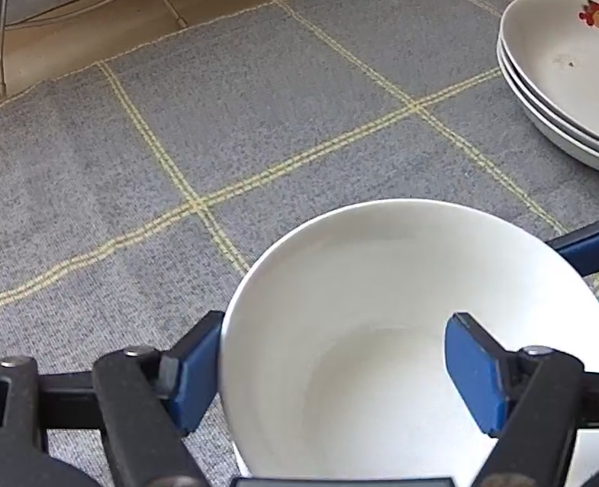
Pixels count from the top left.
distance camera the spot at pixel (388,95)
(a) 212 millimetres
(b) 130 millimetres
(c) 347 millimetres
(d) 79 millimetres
c
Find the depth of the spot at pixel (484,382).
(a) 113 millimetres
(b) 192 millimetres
a
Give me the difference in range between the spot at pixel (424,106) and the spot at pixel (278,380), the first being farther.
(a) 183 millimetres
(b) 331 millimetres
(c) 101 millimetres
a
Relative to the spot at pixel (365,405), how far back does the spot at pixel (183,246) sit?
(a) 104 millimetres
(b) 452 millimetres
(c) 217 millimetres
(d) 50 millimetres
a
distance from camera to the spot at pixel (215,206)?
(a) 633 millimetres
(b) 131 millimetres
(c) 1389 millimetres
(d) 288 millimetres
d
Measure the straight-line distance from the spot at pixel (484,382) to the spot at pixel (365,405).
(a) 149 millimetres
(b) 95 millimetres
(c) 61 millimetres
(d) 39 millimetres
c
